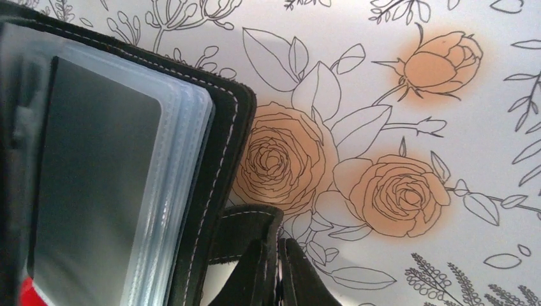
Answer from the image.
[request] Which direction and how far sideways to align the fingertips with the black card holder at column 233, row 97 in inches? Tell me briefly.
[reply] 0.4 inches to the left.
[request] camera to the black card holder at column 233, row 97 distance pls
Measure in inches. Tell me briefly.
[reply] Looks like 2.7 inches.
